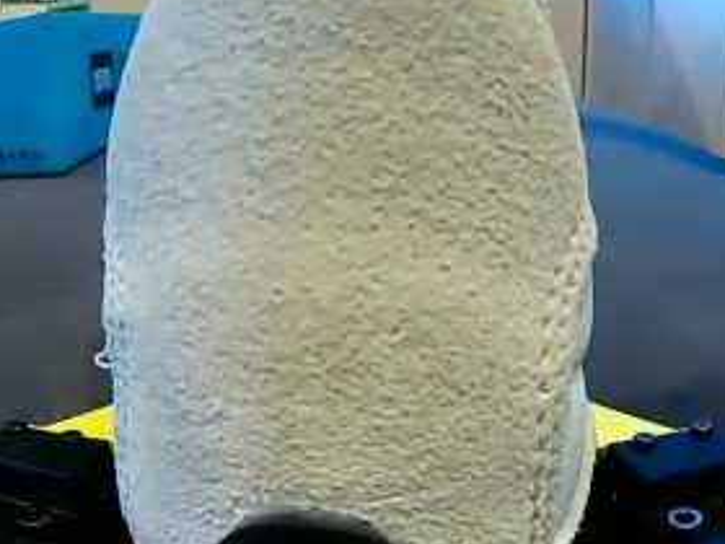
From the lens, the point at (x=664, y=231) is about 29.8 centimetres away.
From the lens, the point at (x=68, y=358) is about 18.5 centimetres away.
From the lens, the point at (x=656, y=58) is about 196.5 centimetres away.
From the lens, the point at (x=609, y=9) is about 191.5 centimetres away.
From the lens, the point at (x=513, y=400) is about 5.7 centimetres away.
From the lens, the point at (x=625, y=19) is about 192.0 centimetres away.
